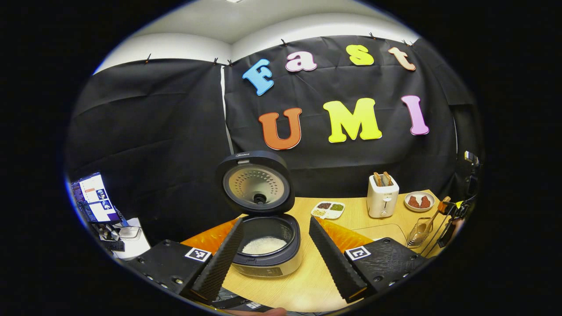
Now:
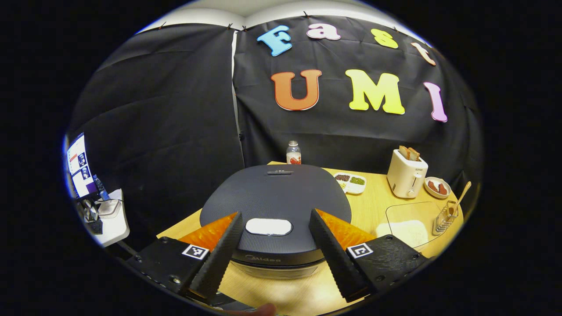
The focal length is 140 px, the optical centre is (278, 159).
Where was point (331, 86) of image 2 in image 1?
[311, 122]
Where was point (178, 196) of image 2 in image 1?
[189, 226]
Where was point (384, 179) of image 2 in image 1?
[364, 202]
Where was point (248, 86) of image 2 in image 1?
[240, 128]
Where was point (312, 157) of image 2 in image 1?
[300, 189]
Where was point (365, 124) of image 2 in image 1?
[345, 154]
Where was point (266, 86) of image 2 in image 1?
[255, 128]
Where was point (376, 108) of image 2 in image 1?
[353, 137]
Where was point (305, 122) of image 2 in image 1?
[292, 159]
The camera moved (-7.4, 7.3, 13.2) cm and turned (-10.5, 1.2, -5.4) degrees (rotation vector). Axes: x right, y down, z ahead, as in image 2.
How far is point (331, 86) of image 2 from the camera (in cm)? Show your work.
Match in image 1: (311, 122)
Lens distortion: too large to triangulate
Estimated depth ≈ 61.5 cm
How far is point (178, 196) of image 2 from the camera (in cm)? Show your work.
Match in image 1: (189, 226)
Lens distortion: too large to triangulate
Estimated depth ≈ 68.1 cm
